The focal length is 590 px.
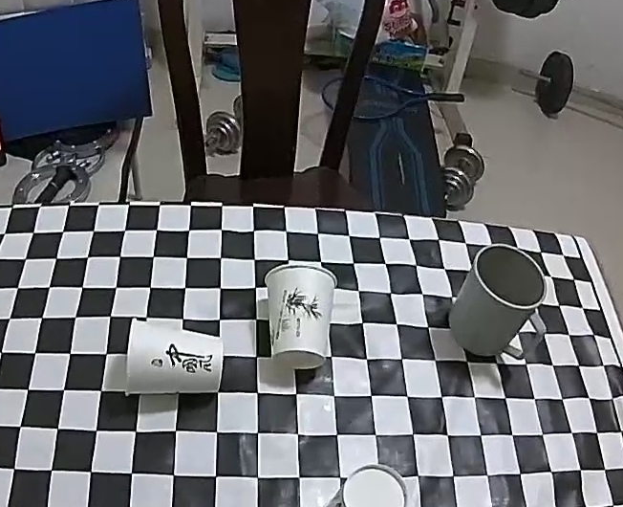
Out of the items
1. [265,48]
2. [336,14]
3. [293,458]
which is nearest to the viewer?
[293,458]

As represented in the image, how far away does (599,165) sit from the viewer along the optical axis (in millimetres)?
2299

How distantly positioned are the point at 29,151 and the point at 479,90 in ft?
6.425

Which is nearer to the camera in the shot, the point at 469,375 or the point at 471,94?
the point at 469,375

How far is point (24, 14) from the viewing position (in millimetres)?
1116

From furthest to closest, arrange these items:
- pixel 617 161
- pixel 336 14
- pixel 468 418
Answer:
pixel 617 161 > pixel 336 14 > pixel 468 418

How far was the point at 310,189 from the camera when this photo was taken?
1.268 m

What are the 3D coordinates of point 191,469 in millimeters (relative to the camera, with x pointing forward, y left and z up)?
(498, 107, -194)

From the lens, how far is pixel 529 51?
2464mm

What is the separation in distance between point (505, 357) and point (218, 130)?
143.3cm

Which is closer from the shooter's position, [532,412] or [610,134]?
[532,412]

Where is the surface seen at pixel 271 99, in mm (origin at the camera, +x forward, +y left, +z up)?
(1147, 70, 310)

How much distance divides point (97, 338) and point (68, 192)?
2.139ft

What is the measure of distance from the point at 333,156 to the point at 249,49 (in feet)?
1.070

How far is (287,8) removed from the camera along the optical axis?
1.051 m

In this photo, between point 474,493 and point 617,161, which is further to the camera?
point 617,161

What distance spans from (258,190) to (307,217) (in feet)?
1.736

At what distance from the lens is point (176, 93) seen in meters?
1.102

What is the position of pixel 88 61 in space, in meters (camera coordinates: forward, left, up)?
(1.200, 0.472, 0.447)

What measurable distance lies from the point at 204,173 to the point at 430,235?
0.653 meters

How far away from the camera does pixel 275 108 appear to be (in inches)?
45.64

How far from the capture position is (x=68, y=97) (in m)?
1.209

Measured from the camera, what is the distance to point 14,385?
525mm
